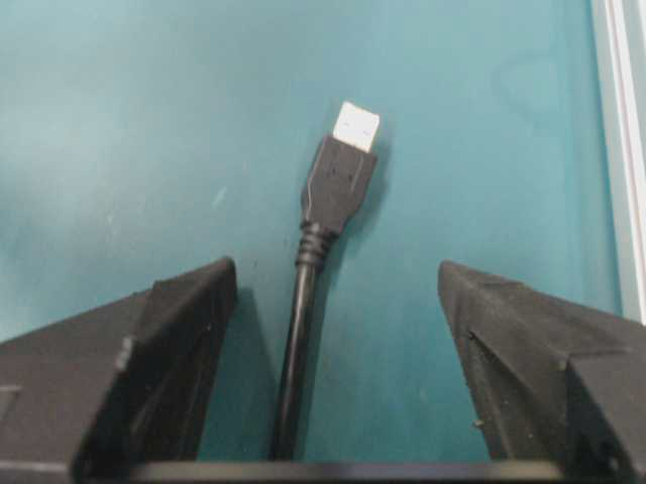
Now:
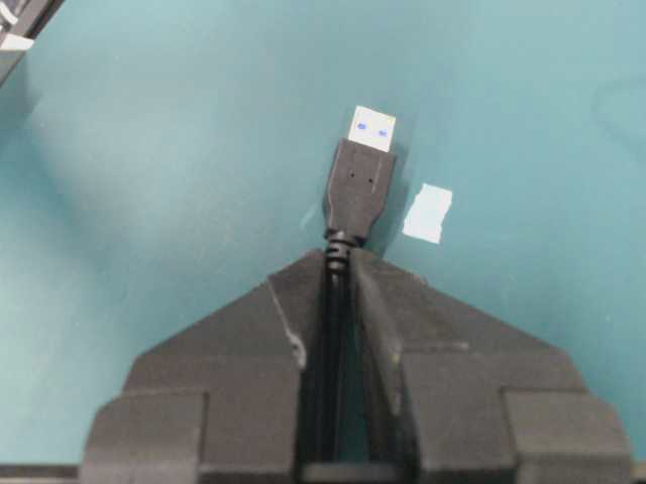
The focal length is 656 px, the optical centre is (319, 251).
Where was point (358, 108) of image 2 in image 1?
moved
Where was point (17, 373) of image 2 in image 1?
out of view
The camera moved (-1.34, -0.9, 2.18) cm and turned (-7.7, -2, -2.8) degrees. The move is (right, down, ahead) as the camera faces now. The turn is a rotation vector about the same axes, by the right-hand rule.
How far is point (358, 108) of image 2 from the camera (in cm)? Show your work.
Same point in image 1: it moved, so can't triangulate
Depth ≈ 16.2 cm
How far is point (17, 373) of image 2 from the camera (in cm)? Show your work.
Same point in image 1: out of view, so can't triangulate
Depth ≈ 13.0 cm
